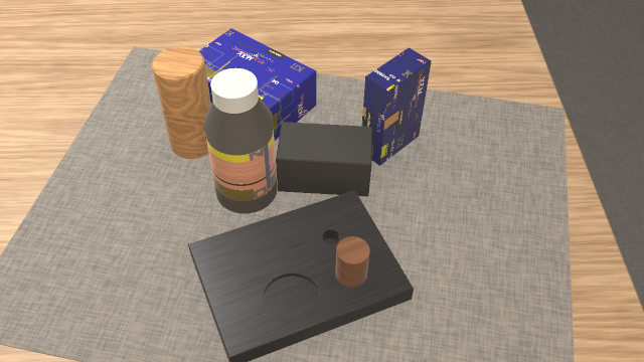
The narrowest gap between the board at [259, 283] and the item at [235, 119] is 2 centimetres.
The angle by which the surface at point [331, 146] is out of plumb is 90 deg.
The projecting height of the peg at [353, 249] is 3 centimetres.
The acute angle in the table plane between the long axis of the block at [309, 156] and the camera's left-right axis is 4 deg.
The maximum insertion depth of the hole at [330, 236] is 1 centimetre.
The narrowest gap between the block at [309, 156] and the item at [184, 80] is 6 centimetres.
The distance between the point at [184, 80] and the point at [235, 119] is 6 centimetres.
